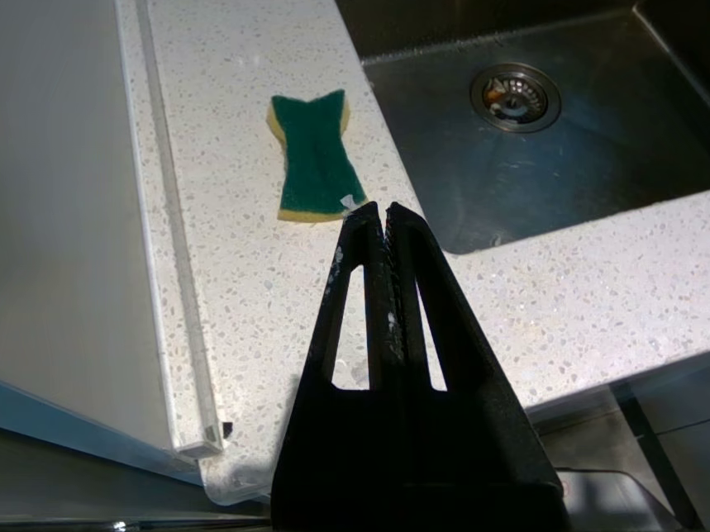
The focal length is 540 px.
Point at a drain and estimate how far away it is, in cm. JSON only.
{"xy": [514, 92], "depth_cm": 69.0}
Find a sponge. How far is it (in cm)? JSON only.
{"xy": [323, 193], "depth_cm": 34.4}
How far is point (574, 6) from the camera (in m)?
0.714
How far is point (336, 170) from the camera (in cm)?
34.8
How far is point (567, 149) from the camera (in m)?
0.649
